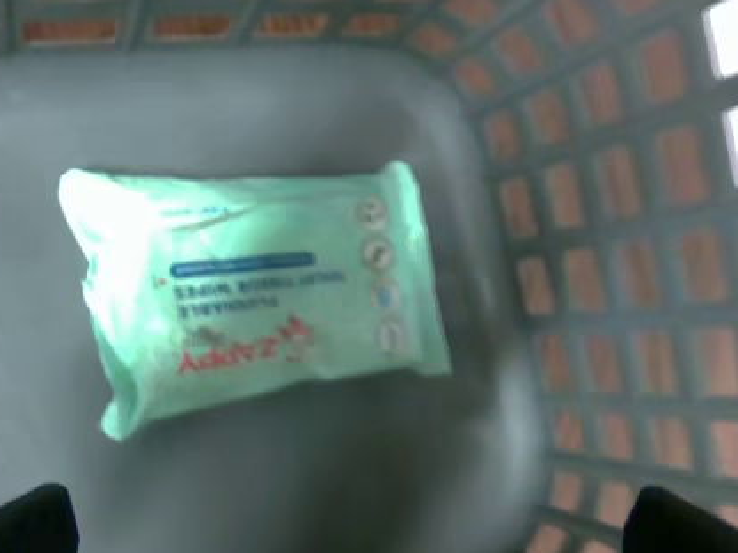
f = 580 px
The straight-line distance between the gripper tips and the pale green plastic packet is 0.105 metres.
